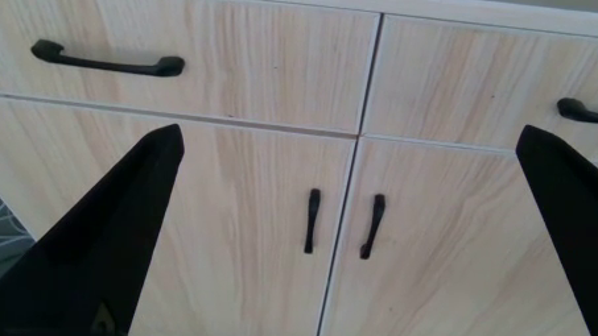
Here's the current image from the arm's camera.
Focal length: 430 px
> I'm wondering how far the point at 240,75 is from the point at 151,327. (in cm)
68.8 centimetres
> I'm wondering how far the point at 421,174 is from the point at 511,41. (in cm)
16.1 centimetres
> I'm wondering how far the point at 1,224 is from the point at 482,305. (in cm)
125.5 centimetres
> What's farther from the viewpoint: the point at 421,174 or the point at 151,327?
The point at 151,327
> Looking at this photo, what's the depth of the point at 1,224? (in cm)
126.2 centimetres
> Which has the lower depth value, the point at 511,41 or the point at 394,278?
The point at 511,41
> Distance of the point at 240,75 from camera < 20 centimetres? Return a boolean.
False
